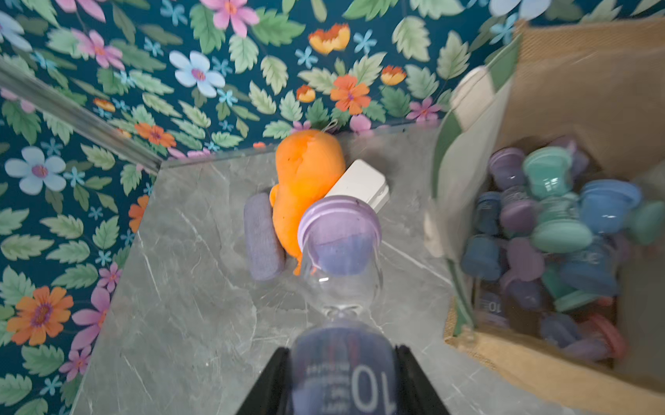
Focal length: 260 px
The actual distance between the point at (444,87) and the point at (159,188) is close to 27.0 inches.
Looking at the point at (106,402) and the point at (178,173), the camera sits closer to the point at (106,402).
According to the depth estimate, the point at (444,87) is 16.7 inches from the camera.
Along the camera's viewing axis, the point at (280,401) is 3.1 inches out.
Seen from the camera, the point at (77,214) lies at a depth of 23.3 inches.
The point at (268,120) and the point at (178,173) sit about 12.3 inches from each other.
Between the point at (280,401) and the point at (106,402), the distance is 25.5 inches.
